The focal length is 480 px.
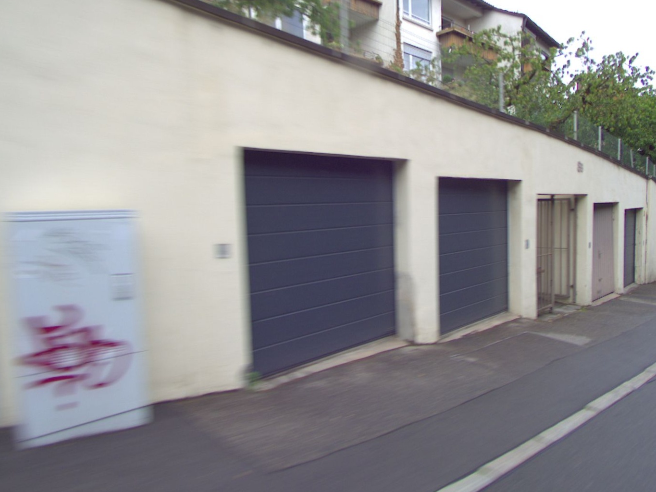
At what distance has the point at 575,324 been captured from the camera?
8009mm

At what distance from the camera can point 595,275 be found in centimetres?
1108

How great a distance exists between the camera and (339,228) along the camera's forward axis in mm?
5595

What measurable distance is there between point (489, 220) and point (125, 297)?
6084 millimetres

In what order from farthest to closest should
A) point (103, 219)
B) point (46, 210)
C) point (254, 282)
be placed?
point (254, 282)
point (103, 219)
point (46, 210)

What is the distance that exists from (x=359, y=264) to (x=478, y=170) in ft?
8.56

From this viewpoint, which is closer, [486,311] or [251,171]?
[251,171]

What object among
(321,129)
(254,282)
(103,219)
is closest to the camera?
(103,219)

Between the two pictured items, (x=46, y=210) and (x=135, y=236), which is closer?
(x=46, y=210)

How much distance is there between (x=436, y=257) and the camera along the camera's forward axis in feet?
21.4

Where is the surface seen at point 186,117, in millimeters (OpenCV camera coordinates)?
(-1206, -1054, 4076)

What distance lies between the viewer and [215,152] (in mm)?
4278

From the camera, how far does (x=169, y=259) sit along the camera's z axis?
405cm

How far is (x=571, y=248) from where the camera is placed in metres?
10.3

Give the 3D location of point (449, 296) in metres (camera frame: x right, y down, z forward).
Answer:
(1.81, 0.71, 7.04)

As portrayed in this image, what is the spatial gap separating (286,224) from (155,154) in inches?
61.2

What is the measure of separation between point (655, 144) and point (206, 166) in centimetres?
2927

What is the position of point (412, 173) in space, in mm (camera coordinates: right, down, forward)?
(1084, -899, 6108)

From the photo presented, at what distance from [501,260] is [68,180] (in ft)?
22.4

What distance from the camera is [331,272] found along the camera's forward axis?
554 centimetres

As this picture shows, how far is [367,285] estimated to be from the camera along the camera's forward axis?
5956 millimetres

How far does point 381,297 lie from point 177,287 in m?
2.86

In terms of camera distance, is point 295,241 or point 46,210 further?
point 295,241
